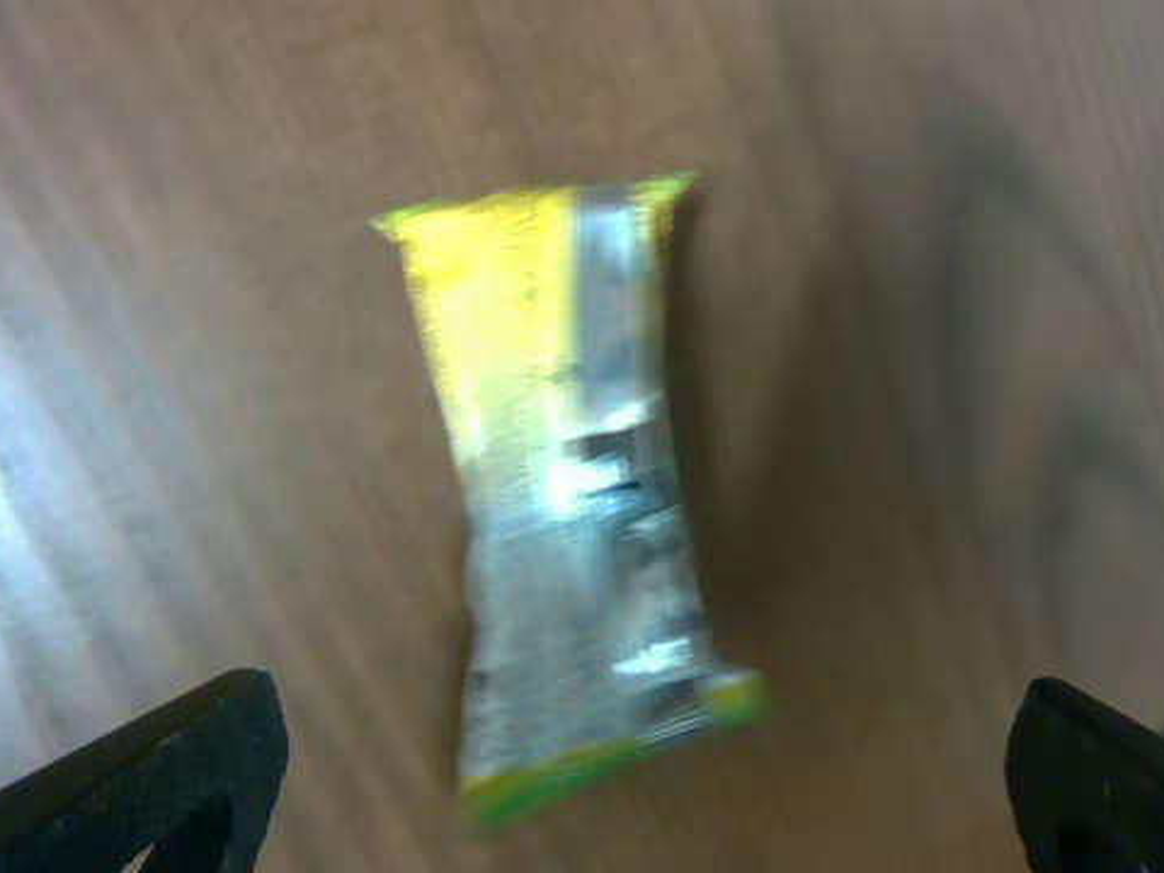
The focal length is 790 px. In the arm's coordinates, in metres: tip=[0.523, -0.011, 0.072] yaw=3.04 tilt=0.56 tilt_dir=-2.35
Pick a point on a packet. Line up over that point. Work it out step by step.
Packet: pixel (600, 682)
Going straight down, the gripper lands at: (536, 616)
Gap right in the image ~ 0.011 m
Gap up in the image ~ -0.012 m
Image right, in the arm's axes = (cos(yaw), sin(yaw)) = (cos(3.04), sin(3.04)) = (-0.995, 0.101)
Image up, in the arm's axes = (-sin(yaw), cos(yaw)) = (-0.101, -0.995)
Move = gap right * image right + gap up * image up = 0.011 * (-0.995, 0.101) + (-0.012) * (-0.101, -0.995) = (-0.010, 0.013) m
Target = tip + move = (0.523, -0.011) + (-0.010, 0.013) = (0.513, 0.002) m
Distance to move = sqrt((-0.010)**2 + 0.013**2) = 0.016 m
Lined up already (within 0.02 m)? 0.016 < 0.02, so yes
